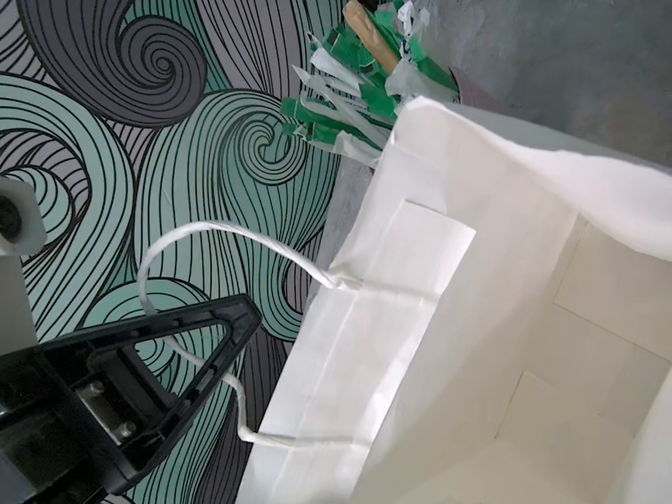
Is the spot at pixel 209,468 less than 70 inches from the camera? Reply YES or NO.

YES

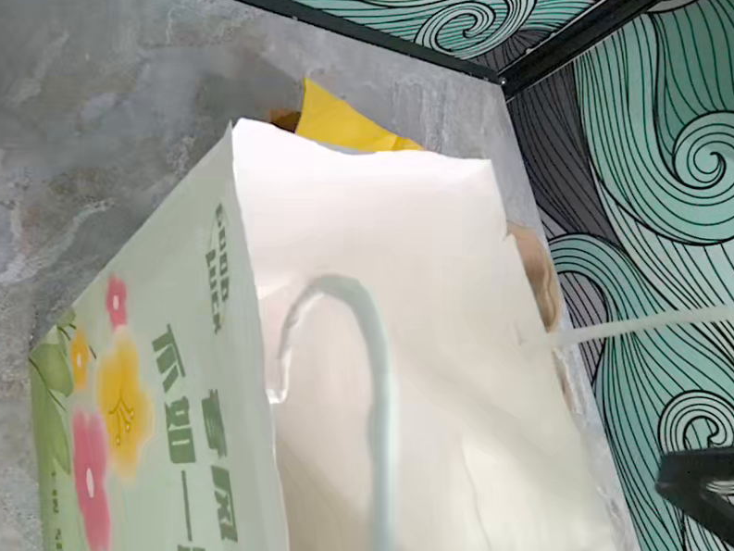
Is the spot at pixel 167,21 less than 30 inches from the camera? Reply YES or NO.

YES

